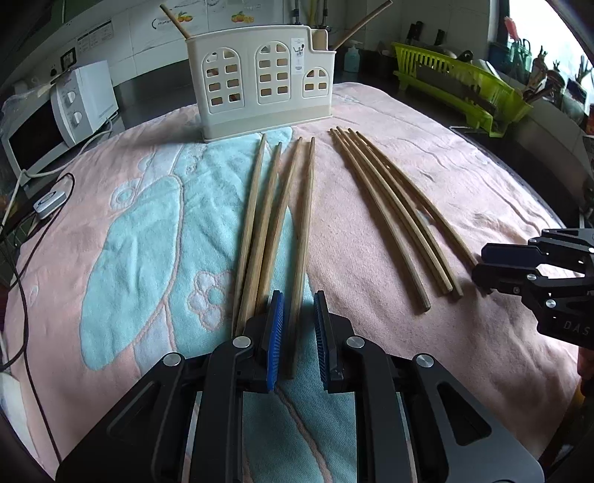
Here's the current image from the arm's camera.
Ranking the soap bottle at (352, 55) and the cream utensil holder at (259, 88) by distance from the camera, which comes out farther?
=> The soap bottle
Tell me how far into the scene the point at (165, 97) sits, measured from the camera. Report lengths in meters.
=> 0.583 m
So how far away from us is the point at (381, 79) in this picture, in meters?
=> 0.718 m
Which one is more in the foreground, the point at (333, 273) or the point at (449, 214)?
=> The point at (333, 273)
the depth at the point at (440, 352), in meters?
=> 0.105 m
